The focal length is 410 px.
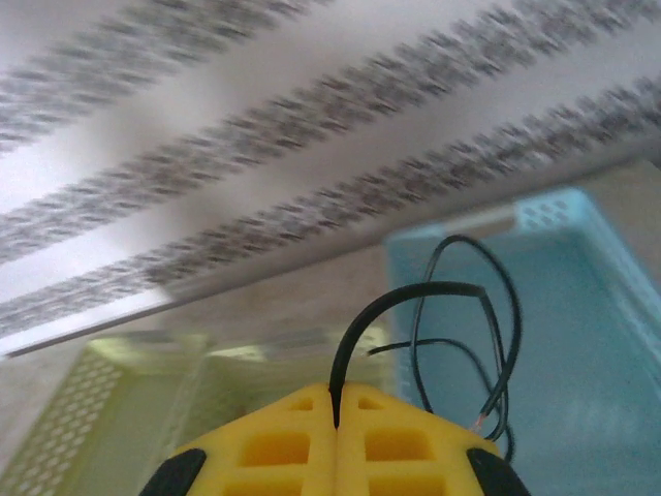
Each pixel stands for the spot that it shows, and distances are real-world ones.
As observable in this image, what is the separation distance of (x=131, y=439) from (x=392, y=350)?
367 mm

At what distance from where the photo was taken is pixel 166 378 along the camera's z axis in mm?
552

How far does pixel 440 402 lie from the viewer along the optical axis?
1.280 ft

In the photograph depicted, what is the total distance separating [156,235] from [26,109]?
211 millimetres

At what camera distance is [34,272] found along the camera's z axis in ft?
2.06

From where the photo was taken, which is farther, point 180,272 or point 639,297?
point 180,272

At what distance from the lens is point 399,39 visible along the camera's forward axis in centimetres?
41.7

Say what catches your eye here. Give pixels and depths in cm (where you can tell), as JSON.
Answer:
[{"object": "blue basket", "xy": [578, 340], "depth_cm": 37.9}, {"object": "thin black wire", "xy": [413, 292]}]

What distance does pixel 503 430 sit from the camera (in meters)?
0.34

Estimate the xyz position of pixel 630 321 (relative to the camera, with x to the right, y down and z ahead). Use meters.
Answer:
(0.265, 0.061, 0.355)

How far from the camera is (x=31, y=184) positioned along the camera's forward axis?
524 mm

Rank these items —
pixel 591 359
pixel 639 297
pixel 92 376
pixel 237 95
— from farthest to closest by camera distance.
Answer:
pixel 92 376, pixel 237 95, pixel 591 359, pixel 639 297

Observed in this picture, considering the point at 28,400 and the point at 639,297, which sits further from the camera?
the point at 28,400

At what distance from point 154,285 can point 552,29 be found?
0.63 m

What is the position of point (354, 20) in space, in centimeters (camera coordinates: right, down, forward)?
(2.4, -23.2, 40.4)

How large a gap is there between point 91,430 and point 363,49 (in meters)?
0.57

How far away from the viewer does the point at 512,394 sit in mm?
370

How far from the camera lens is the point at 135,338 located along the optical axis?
0.51m
